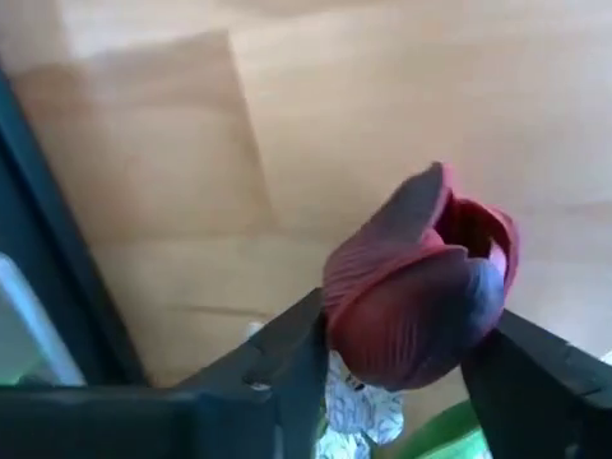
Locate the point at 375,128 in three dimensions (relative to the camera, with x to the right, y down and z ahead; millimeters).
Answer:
(15, -22, 89)

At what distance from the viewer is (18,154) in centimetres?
11.3

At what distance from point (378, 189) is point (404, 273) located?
0.031 meters

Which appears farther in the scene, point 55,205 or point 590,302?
point 55,205

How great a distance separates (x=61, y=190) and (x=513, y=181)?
11.7 centimetres

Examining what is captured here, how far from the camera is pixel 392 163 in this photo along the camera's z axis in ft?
0.301

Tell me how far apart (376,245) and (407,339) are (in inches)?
0.72

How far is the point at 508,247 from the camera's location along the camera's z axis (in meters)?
0.075

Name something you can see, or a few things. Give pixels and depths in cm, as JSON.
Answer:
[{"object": "dark red tulip", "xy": [423, 293], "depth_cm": 6.8}]

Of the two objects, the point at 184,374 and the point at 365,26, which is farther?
the point at 184,374

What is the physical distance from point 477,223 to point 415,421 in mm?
75

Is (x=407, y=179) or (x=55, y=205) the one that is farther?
(x=55, y=205)

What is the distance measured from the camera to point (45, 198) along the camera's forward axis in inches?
4.65

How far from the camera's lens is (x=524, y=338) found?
0.070 meters

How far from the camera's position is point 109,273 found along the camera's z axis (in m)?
0.129

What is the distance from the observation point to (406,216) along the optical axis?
0.079 meters

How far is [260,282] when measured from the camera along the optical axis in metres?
0.116

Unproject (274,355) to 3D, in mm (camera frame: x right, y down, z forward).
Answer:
(-5, 21, 68)
